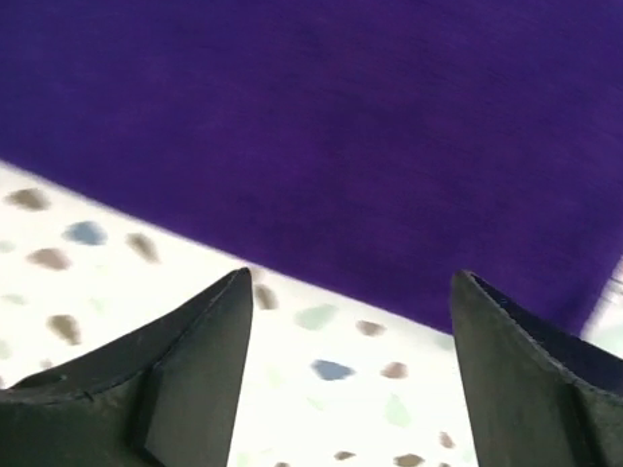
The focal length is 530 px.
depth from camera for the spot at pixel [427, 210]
Looks like 8.0 in.
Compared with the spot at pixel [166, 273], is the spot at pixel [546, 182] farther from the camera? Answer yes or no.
no
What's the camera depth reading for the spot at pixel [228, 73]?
Somewhere near 8.2 in.
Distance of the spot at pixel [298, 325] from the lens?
Somewhere near 9.9 in.
